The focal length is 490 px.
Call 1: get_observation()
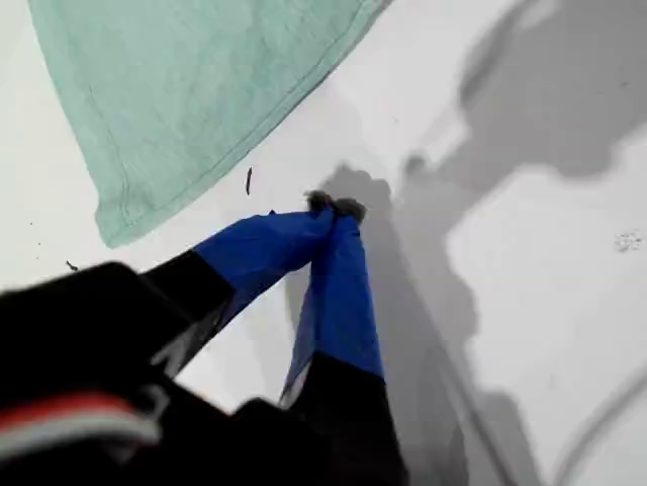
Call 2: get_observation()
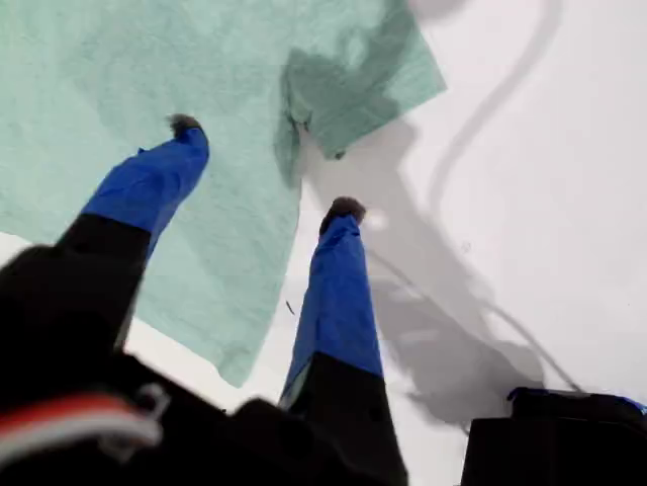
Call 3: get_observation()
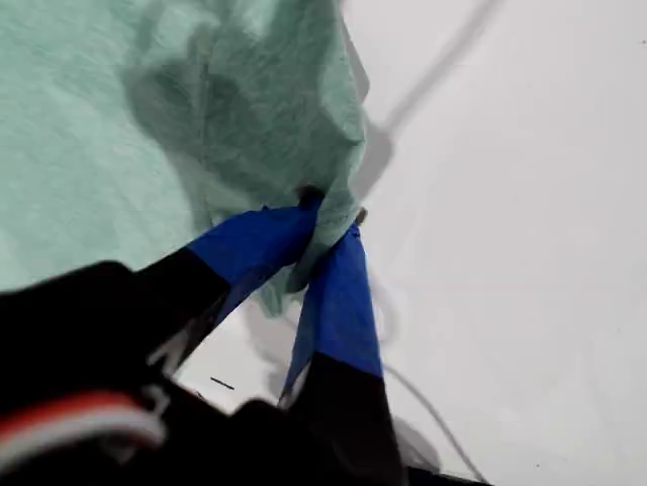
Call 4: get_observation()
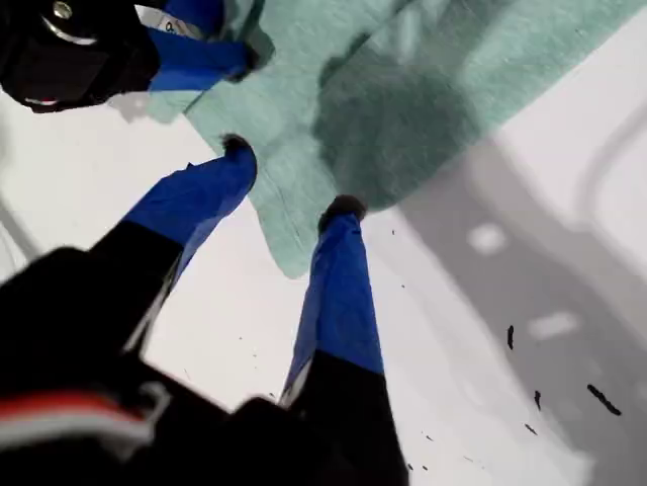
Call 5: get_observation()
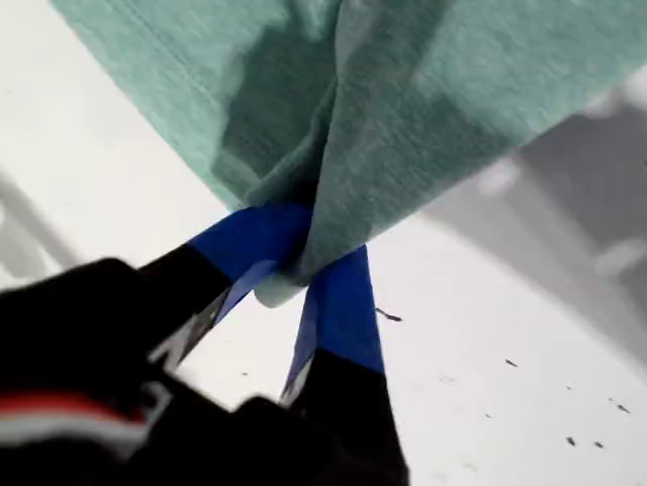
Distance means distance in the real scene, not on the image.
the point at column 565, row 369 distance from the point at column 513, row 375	1.8 cm
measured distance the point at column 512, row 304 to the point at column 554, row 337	1.6 cm
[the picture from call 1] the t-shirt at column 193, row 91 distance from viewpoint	22.1 cm
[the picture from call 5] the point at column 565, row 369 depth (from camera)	15.6 cm
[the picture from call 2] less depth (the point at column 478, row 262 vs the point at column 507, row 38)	the point at column 507, row 38
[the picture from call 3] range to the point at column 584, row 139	18.0 cm
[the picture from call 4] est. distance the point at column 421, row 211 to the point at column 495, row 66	6.3 cm
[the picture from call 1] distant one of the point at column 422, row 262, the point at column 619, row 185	the point at column 422, row 262
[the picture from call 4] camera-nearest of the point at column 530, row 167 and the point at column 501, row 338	the point at column 530, row 167
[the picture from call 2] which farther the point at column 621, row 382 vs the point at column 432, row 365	the point at column 432, row 365
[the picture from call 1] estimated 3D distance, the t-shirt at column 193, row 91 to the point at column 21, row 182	15.6 cm
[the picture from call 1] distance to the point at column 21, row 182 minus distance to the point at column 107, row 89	5.6 cm
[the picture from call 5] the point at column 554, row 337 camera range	15.2 cm
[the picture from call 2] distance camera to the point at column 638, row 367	26.4 cm
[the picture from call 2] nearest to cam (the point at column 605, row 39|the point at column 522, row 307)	the point at column 605, row 39
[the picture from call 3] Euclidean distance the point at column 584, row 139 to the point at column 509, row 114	2.8 cm
